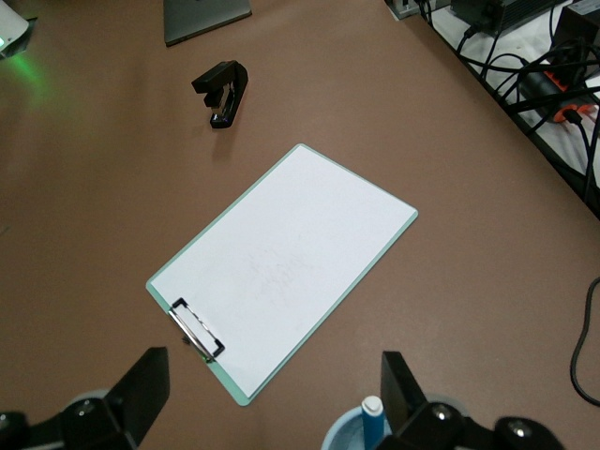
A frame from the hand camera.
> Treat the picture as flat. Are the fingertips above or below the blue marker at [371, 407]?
Above.
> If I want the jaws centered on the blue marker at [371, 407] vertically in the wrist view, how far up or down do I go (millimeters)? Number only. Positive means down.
74
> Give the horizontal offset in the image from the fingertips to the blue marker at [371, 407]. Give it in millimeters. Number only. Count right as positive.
59
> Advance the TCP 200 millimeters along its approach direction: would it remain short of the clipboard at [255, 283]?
Yes.
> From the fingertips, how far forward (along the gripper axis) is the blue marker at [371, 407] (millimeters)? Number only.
76
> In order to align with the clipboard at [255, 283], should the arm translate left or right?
left
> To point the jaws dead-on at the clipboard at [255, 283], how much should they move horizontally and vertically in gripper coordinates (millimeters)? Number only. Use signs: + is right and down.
-45, 45
